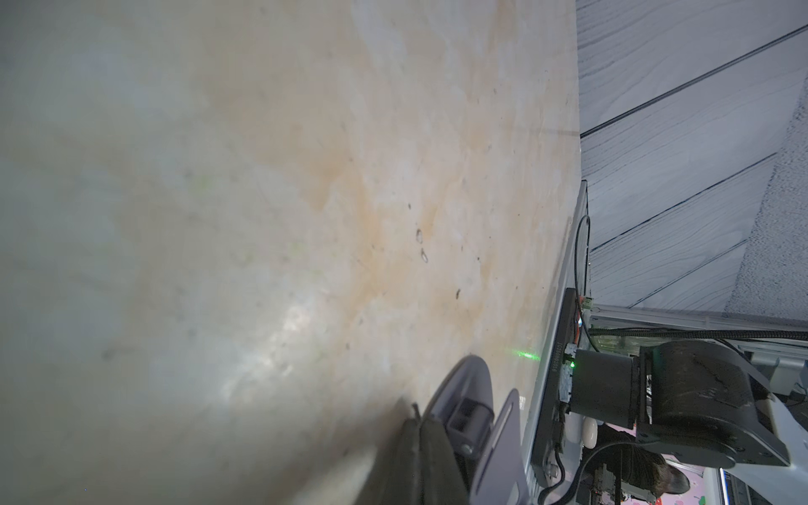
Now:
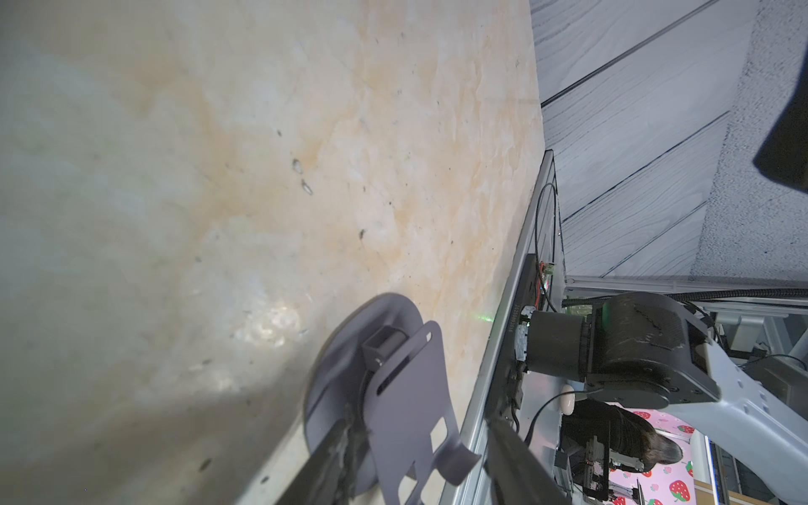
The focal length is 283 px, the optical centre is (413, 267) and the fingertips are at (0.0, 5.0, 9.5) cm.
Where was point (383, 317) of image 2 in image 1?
[462, 383]
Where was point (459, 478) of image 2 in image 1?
out of view
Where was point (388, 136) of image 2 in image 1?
[480, 192]
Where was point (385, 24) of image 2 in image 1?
[483, 83]
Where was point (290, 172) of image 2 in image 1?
[414, 243]
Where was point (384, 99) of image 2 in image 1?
[479, 156]
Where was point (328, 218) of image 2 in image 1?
[437, 283]
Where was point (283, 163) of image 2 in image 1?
[410, 236]
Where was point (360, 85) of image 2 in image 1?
[464, 147]
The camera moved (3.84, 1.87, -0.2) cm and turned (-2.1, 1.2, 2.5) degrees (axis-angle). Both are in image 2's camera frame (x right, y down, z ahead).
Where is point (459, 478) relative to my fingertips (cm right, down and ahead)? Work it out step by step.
Same point in image 1: out of view, so can't triangulate
Estimated depth: about 14.8 cm
Right of the camera: about 2.4 cm
Down from the camera: about 10.3 cm
Offset = (right, down, depth) - fingertips = (2.4, 10.3, 14.8) - (0.0, 5.0, 9.5) = (2.4, 5.3, 5.3) cm
Between the fingers? no
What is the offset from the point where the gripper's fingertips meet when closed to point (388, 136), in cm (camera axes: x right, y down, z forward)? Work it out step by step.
Same point in image 1: (480, 192)
Lens distortion: small
Corrected for the turn = (480, 192) rotated by (2.1, -1.2, -2.5) degrees = (471, 178)
Parallax in x = 471 - 388 = 83 px
Pixels from centre = 471 - 413 = 58 px
Depth = (focal length * move right - pixels from centre * move ahead) / parallax = (283 * 3.84 - 58 * (-0.2)) / 83 = (1086.72 - (-11.6)) / 83 = 1098.32 / 83 = 13.2 cm
Right of the camera: about -1.2 cm
Down from the camera: about -5.8 cm
Offset = (right, down, depth) - fingertips = (-1.2, -5.8, 13.2) - (0.0, 5.0, 9.5) = (-1.2, -10.8, 3.7) cm
Between the fingers? no
